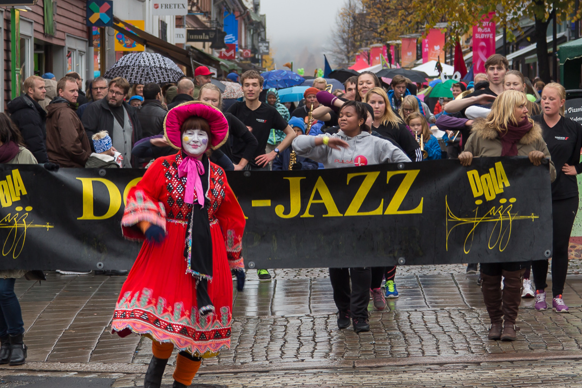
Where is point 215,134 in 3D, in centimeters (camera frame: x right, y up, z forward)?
(-44, 35, 519)

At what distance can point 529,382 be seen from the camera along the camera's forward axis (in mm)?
5442

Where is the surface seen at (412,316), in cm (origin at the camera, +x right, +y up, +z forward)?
(104, -104, 757)

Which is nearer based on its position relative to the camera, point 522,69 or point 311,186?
point 311,186

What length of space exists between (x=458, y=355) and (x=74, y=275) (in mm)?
5163

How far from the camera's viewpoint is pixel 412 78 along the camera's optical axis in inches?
979

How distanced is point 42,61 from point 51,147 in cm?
1194

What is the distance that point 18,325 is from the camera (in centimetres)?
631

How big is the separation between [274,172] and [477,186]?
62.0 inches

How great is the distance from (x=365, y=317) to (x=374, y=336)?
0.61 feet

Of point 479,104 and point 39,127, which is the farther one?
point 39,127

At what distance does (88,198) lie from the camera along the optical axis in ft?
22.2

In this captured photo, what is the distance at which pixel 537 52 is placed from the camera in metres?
23.0

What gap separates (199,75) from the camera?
49.0ft

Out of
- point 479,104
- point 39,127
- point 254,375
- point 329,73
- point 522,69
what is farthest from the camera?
point 522,69

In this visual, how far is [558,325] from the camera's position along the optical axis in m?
7.05

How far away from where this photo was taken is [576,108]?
9115 mm

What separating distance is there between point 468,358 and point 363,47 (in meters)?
72.4

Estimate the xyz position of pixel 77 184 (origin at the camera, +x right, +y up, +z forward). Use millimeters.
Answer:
(-1623, 72, 6752)

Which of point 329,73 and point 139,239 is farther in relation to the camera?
point 329,73

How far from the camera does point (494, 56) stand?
8372 mm

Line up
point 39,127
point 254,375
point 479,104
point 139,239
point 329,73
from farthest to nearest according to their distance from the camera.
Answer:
point 329,73, point 39,127, point 479,104, point 254,375, point 139,239

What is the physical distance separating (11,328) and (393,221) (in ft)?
9.61
